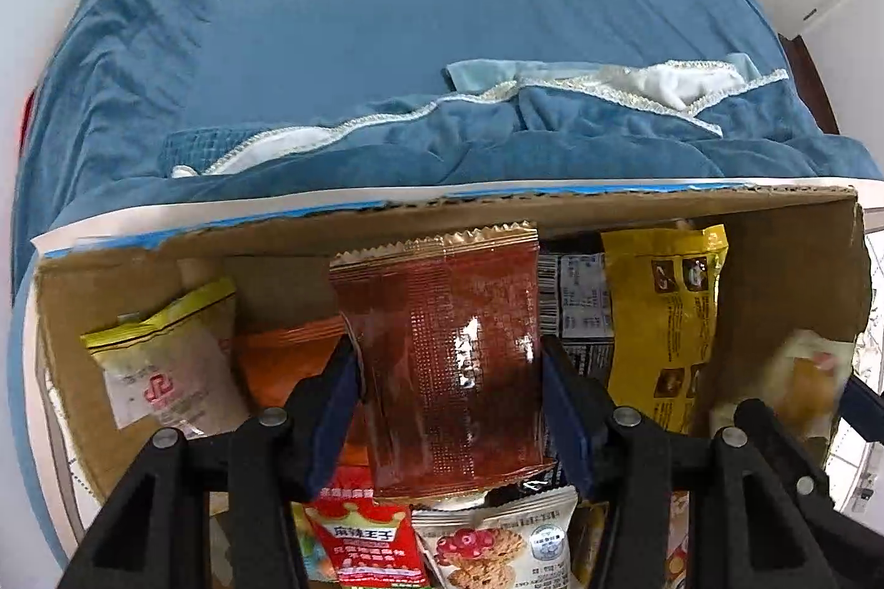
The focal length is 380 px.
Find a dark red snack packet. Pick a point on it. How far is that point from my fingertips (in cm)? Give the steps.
Where the fingertips would meet: pixel (447, 339), depth ≈ 13.1 cm
Dark red snack packet: pixel (442, 314), depth ≈ 10.5 cm
Forward = object depth - fingertip depth = 10.5 - 13.1 = -2.6 cm
Right of the fingertips ≈ -0.1 cm
Down from the fingertips ≈ -1.4 cm
Distance = sqrt(forward^2 + right^2 + down^2) = sqrt((-2.6)^2 + (-0.1)^2 + (-1.4)^2) = 3.0 cm
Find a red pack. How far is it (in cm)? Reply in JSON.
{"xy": [369, 543], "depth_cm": 15.1}
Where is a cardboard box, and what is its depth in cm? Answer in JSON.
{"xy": [771, 269], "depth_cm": 13.8}
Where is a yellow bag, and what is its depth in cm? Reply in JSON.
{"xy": [660, 272], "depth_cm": 15.5}
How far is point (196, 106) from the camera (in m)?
0.418
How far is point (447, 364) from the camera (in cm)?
10.5
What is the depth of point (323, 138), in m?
0.333
